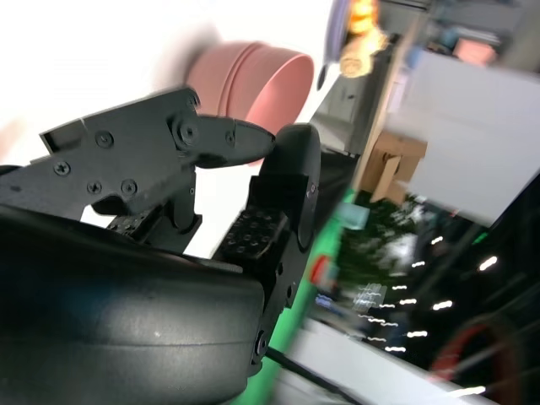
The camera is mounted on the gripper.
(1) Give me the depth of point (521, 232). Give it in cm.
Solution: 344.1cm
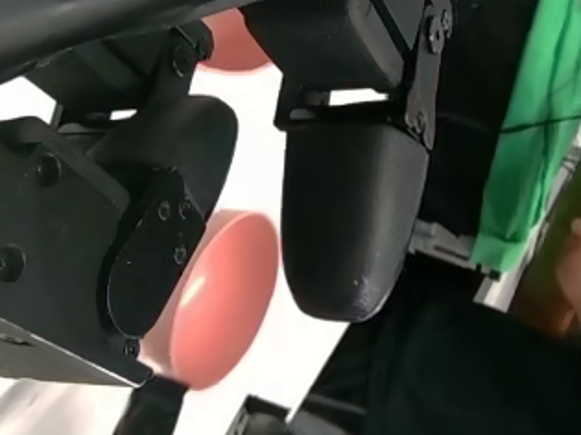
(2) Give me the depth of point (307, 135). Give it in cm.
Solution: 13.0cm
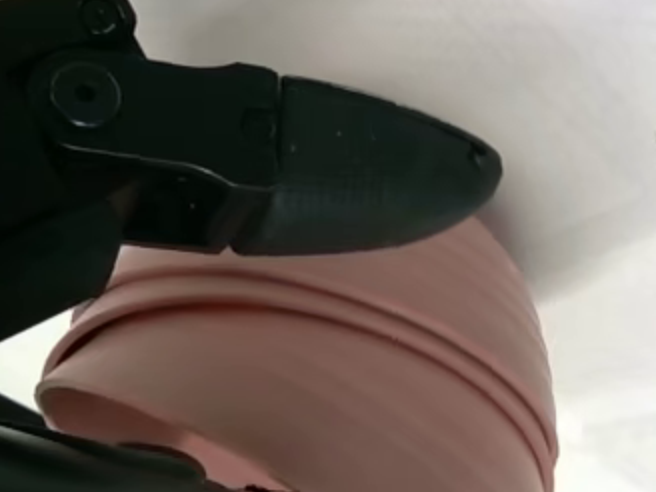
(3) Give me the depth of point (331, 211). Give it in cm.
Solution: 10.2cm
